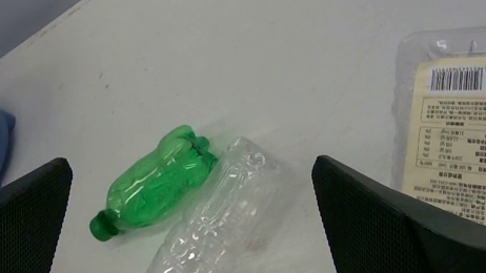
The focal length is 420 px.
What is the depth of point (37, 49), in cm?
72.9
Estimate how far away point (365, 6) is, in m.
0.400
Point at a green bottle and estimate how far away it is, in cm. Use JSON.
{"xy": [150, 190], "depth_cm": 40.8}
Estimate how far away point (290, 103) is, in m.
0.407
